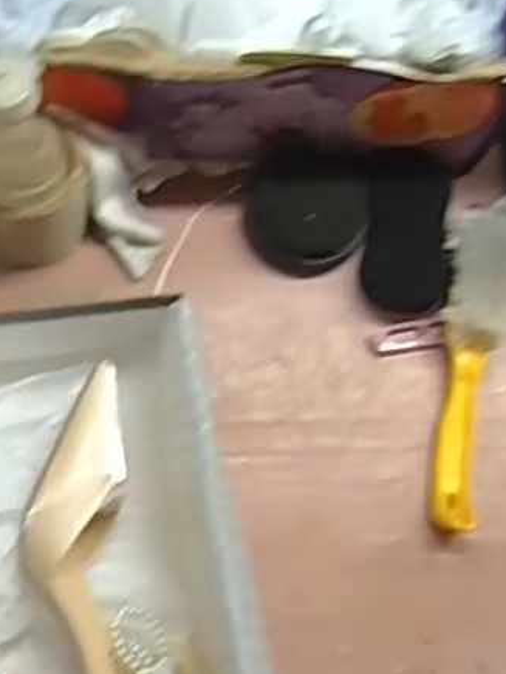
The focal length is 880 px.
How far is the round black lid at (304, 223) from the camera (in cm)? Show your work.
Edge pixels: (242, 223), (368, 223)
Physical span ≈ 9.8 cm
Apparent span = 368 - 242 = 126 px
Depth = focal length * physical span / apparent span = 880 * 9.8 / 126 = 68.4 cm
